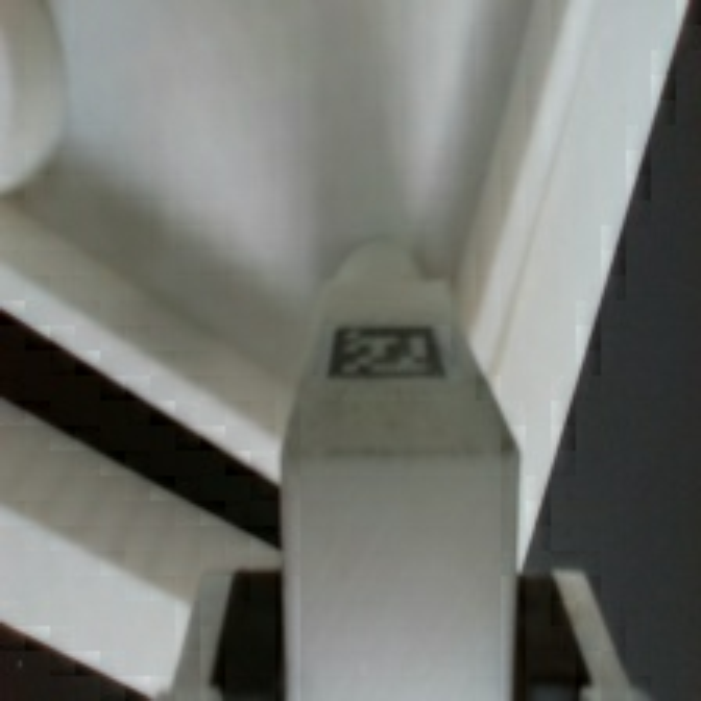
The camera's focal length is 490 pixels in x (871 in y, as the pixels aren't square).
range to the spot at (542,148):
120 millimetres
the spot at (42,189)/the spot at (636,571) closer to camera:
The spot at (42,189)
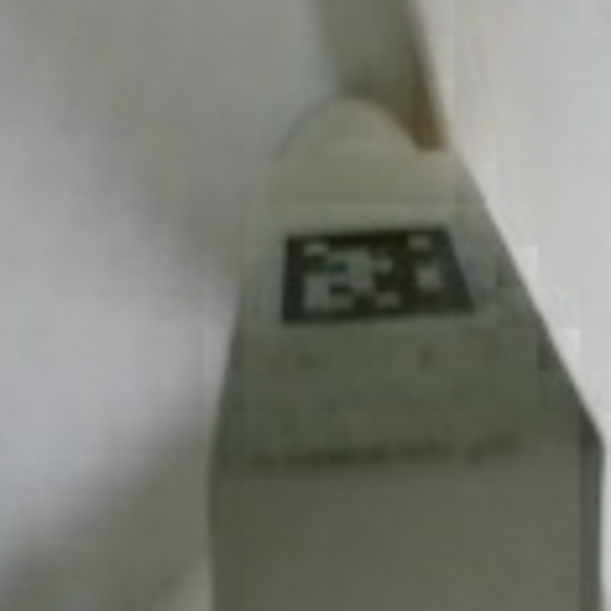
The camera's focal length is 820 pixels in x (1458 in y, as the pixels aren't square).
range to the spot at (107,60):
144 millimetres
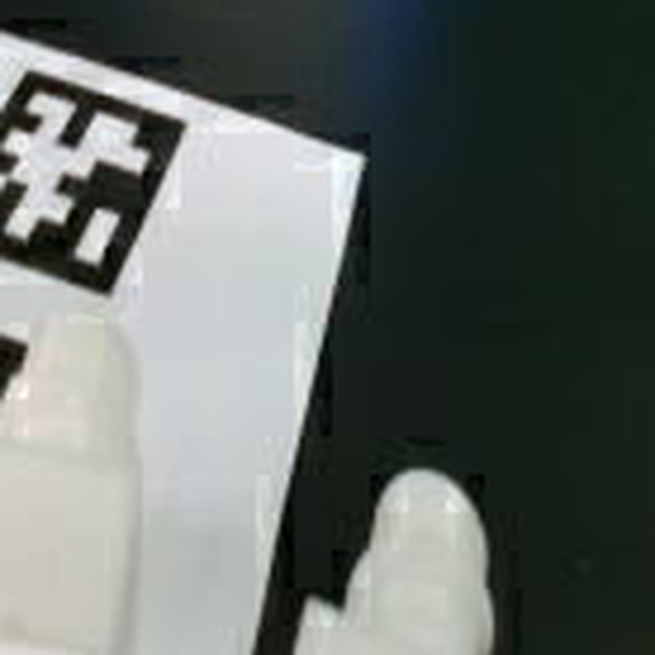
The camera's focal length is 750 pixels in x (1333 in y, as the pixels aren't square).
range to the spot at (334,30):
247 millimetres
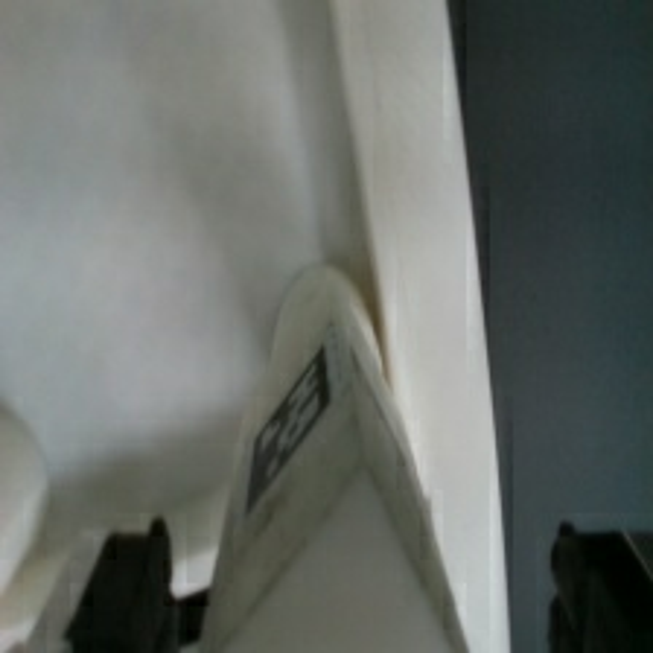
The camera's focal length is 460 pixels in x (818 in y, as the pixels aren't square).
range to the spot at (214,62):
140 millimetres
